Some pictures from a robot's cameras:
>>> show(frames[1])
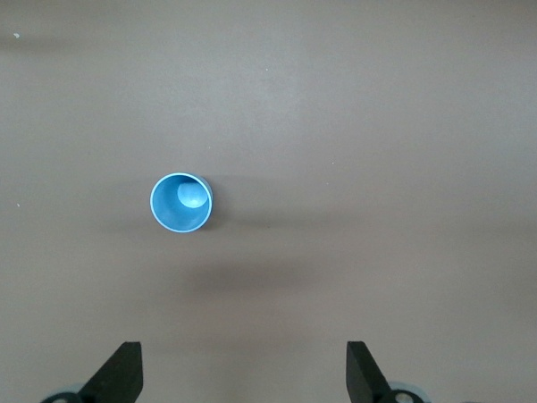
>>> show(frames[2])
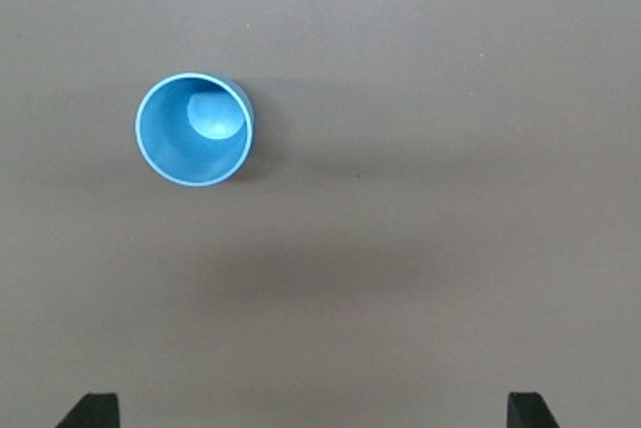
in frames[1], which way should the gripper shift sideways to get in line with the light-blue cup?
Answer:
left
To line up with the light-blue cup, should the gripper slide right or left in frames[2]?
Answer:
left
